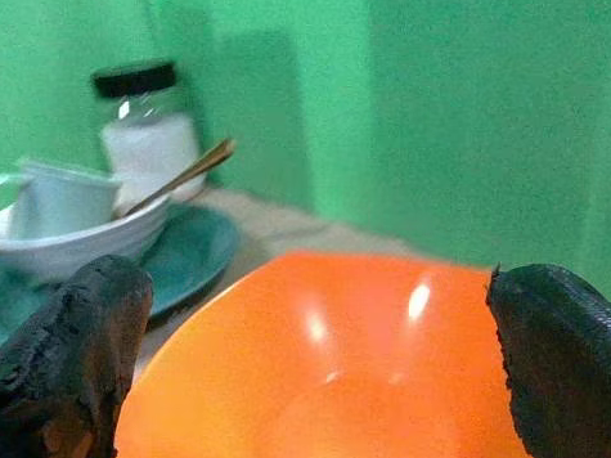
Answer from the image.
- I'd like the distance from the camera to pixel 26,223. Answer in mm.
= 370
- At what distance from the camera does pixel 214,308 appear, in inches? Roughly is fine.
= 10
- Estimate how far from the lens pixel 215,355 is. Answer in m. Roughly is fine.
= 0.25
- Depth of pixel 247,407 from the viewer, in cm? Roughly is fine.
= 25
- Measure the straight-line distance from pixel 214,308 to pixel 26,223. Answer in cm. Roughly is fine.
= 19
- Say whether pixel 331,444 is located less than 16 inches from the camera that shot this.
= Yes
